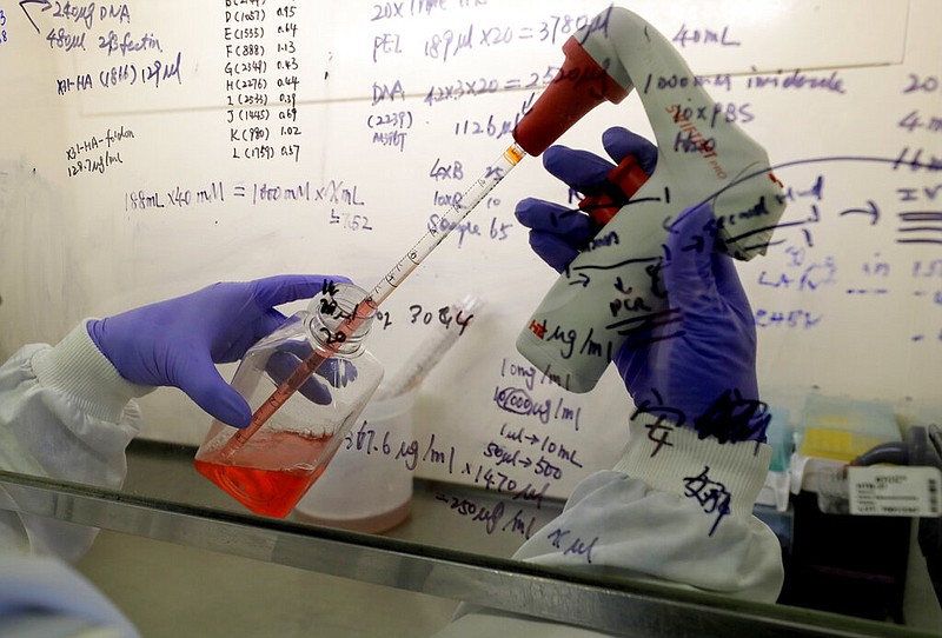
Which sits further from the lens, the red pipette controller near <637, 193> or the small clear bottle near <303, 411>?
small clear bottle
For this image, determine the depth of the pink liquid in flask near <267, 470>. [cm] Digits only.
48
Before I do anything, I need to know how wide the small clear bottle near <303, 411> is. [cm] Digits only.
8
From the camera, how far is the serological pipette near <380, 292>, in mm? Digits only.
493
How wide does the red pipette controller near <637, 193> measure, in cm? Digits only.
13
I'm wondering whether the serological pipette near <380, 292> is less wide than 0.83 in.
yes
